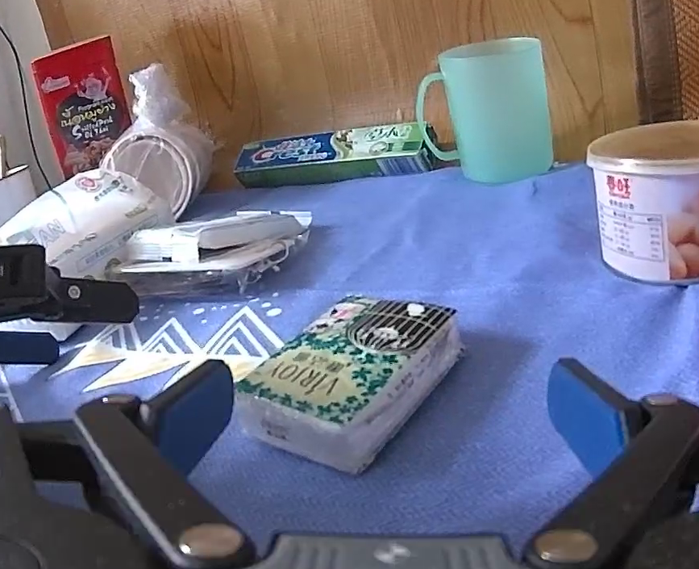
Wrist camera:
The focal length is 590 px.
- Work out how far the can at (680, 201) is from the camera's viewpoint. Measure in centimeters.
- 21.9 centimeters
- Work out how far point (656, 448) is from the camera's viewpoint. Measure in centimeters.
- 7.5 centimeters
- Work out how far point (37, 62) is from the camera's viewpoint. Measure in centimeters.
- 51.8 centimeters
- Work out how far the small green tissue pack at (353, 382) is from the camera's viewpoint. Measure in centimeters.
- 19.4 centimeters
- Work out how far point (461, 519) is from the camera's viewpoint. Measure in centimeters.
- 16.1 centimeters
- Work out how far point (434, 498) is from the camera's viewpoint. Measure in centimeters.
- 17.1 centimeters
